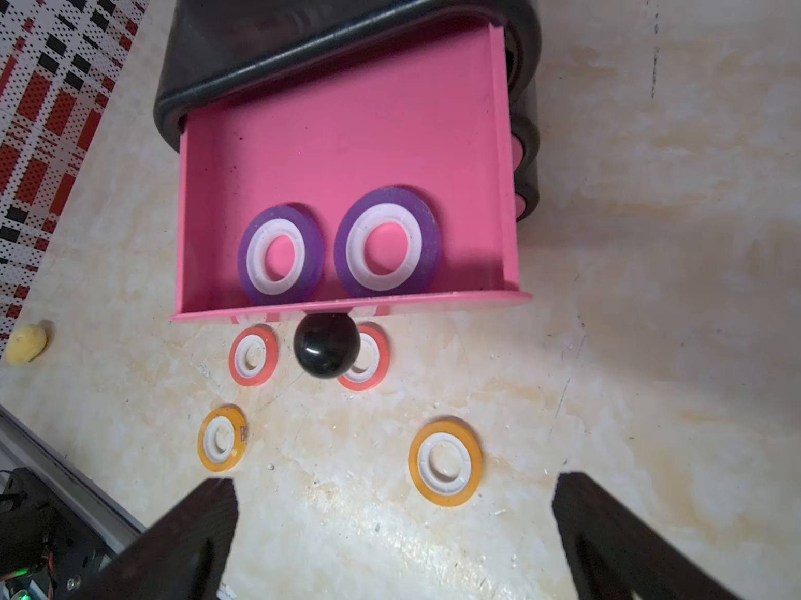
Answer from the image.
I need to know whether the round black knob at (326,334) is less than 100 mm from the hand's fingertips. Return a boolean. True
